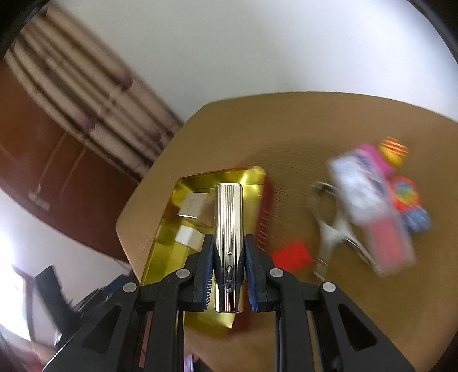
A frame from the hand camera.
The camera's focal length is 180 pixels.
How wide does the ribbed silver metal case at (x=229, y=217) measure?
16 mm
which of the ribbed silver metal case at (x=229, y=217) and the tray at (x=169, y=246) does the camera see from farther away
the tray
